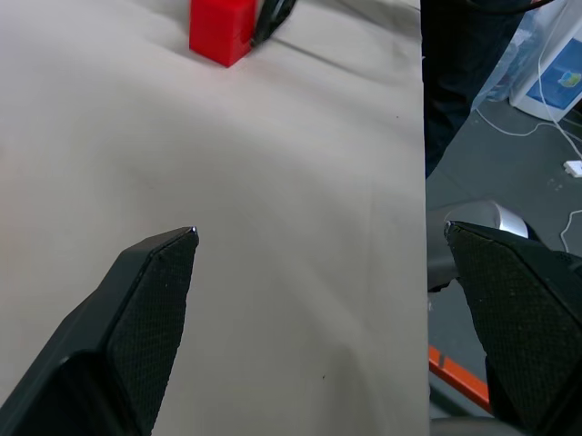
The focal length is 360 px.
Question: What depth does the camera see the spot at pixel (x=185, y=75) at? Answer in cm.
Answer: The spot at pixel (x=185, y=75) sits about 22.8 cm away.

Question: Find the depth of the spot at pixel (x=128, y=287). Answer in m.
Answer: It's roughly 0.066 m from the lens.

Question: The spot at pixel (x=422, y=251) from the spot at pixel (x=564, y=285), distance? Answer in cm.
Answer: approx 12.1 cm

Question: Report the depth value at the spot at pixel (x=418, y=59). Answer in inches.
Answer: 12.6 in from the camera.

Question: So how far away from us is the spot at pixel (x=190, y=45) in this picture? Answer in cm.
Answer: Depth: 24.2 cm.

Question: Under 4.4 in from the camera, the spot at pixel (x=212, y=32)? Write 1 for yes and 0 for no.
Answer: 0

